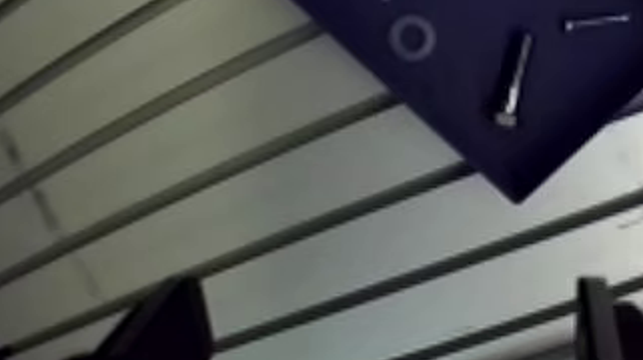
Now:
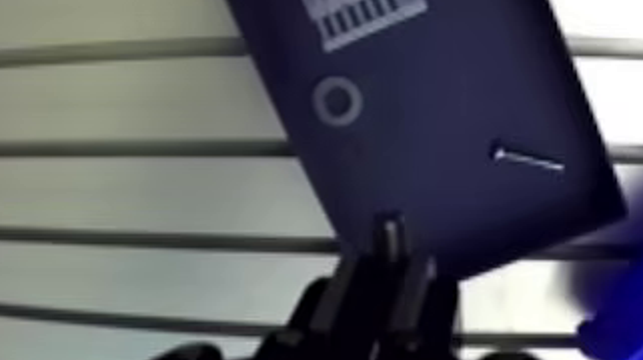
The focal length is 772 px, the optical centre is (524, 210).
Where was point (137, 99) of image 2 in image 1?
[240, 112]
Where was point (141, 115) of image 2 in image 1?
[249, 124]
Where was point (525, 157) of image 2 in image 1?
[592, 19]
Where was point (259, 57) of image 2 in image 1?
[332, 29]
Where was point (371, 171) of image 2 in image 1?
[467, 86]
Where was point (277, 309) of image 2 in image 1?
[432, 245]
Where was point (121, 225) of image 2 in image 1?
[267, 228]
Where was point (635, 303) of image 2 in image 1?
out of view
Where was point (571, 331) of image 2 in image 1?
out of view
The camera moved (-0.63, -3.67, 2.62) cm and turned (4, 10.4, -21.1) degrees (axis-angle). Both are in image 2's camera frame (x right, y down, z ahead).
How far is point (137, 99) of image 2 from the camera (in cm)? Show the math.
Same point in image 1: (240, 112)
Lens distortion: too large to triangulate
Estimated depth ≈ 34.2 cm
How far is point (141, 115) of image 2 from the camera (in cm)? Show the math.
Same point in image 1: (249, 124)
Lens distortion: too large to triangulate
Estimated depth ≈ 34.5 cm
